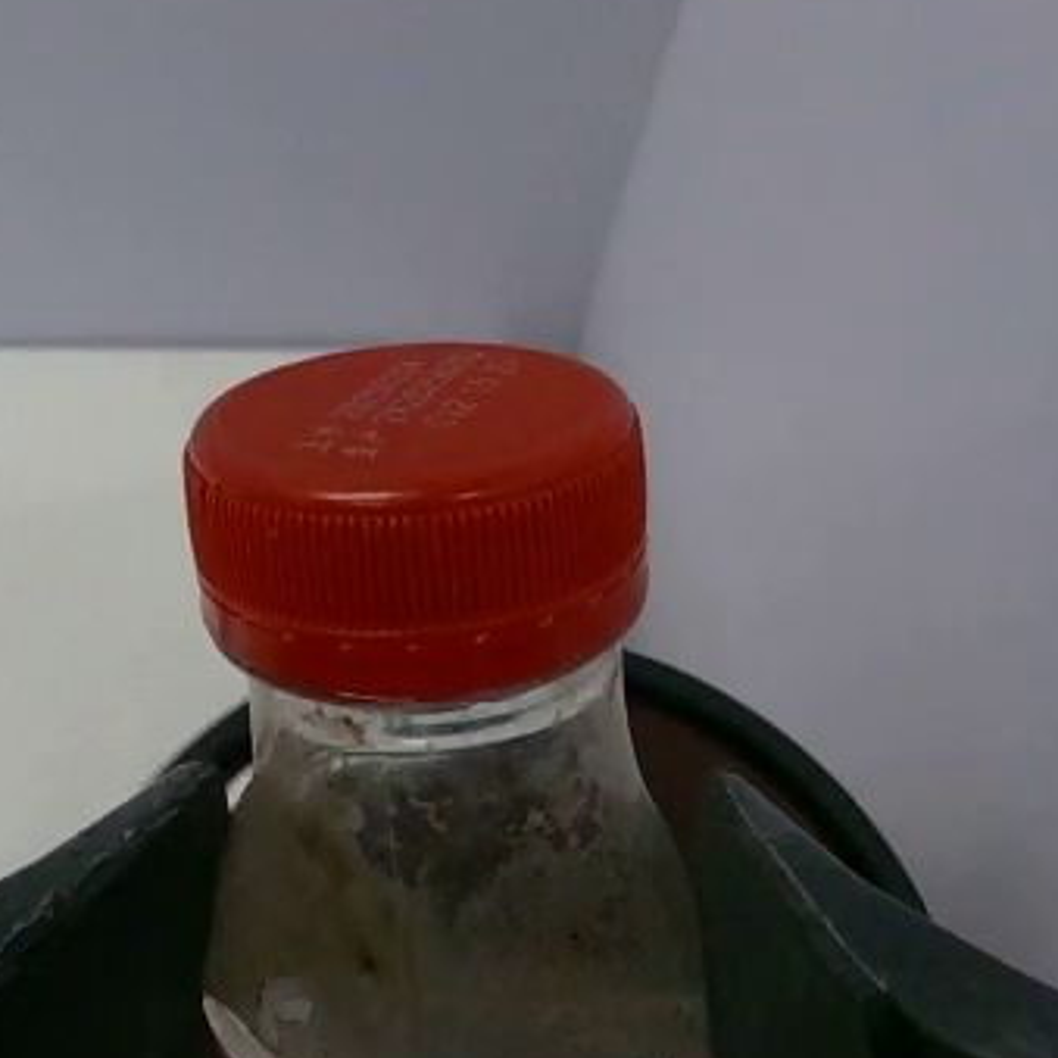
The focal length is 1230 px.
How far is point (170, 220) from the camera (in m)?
0.55
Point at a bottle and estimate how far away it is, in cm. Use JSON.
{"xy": [460, 997], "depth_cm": 11.7}
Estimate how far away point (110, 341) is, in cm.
61.7
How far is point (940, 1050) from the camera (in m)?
0.07
